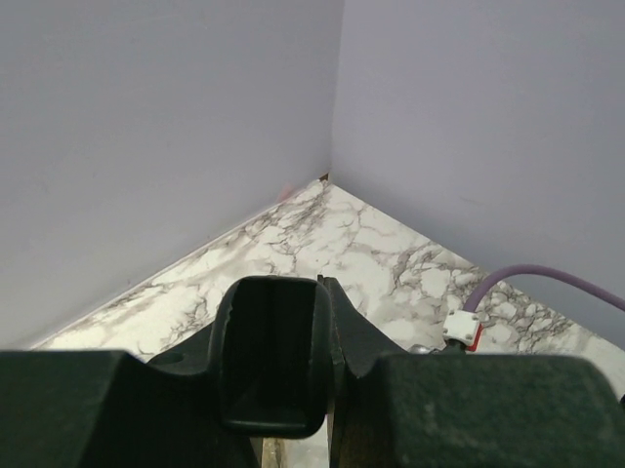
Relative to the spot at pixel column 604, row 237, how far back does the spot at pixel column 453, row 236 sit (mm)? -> 142 mm
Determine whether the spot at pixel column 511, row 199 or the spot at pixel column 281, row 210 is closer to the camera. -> the spot at pixel column 511, row 199
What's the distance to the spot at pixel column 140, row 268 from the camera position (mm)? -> 502 mm
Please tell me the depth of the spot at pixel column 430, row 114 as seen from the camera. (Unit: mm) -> 529 mm
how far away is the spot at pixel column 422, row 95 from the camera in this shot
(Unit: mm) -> 524 mm
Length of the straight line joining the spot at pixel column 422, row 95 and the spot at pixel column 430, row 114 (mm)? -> 29 mm
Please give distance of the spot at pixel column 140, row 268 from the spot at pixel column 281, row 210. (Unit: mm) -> 234 mm
